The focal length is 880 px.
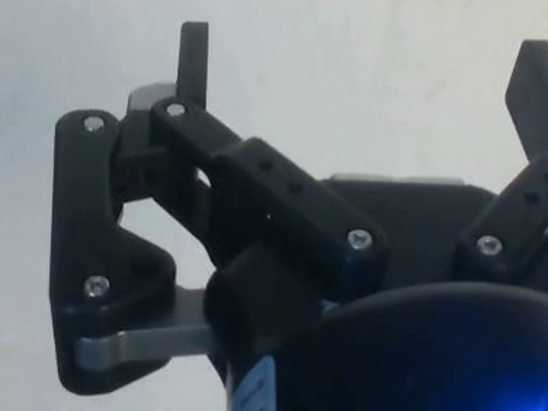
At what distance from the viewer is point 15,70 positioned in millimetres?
485

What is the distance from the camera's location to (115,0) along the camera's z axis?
1.509ft

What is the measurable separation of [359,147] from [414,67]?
6.3 cm

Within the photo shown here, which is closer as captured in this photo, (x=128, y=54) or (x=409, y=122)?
(x=128, y=54)

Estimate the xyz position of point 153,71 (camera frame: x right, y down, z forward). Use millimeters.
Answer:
(-68, -75, 491)

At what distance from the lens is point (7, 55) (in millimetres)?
478

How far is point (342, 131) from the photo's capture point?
0.528 metres

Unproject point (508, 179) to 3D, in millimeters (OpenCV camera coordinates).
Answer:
(147, -17, 561)

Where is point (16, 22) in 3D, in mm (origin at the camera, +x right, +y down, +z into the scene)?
(-136, -97, 465)

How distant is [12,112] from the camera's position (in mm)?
504

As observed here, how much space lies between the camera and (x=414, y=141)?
53.7 centimetres

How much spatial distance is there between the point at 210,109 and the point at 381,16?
0.366ft

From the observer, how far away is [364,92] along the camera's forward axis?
1.673 ft

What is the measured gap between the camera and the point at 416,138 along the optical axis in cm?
53.5

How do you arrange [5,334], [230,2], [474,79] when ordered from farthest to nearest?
[5,334], [474,79], [230,2]

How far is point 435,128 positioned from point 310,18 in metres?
0.111

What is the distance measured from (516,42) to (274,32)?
13.6 centimetres

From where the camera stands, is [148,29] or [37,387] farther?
[37,387]

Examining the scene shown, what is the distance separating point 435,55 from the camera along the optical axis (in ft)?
1.628

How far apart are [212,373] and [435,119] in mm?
277

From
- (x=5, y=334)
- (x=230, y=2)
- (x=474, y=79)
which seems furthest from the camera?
(x=5, y=334)

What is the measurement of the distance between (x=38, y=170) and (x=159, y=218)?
8.2 centimetres

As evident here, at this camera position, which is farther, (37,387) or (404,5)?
(37,387)
